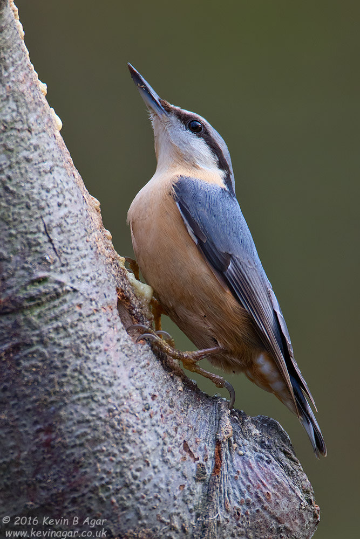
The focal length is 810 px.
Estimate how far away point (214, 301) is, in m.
0.241
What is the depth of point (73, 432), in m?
0.180
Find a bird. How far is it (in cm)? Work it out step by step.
Pixel: (211, 260)
Opposite edges: (130, 63), (316, 454)
Size in the image = √((316 − 130)² + (454 − 63)²) = 433 px
Actual size ≈ 13.3 cm
Distance from the camera = focal length × actual size ÷ size in the image = 810 × 13.3 ÷ 433 = 24.9 cm
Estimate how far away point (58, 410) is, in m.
0.179
